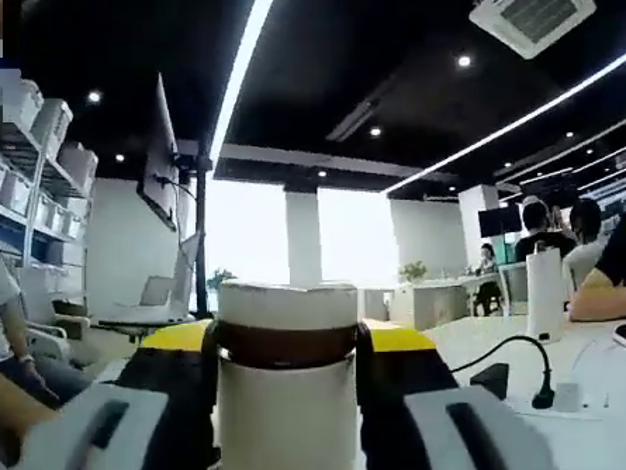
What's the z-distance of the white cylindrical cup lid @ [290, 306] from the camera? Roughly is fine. 9cm
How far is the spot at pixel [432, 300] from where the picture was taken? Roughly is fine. 368cm
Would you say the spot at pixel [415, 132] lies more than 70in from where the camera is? yep
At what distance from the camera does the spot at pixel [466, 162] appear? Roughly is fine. 495cm
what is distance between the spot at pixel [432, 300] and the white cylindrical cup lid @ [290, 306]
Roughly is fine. 403cm
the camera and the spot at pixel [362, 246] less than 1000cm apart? yep
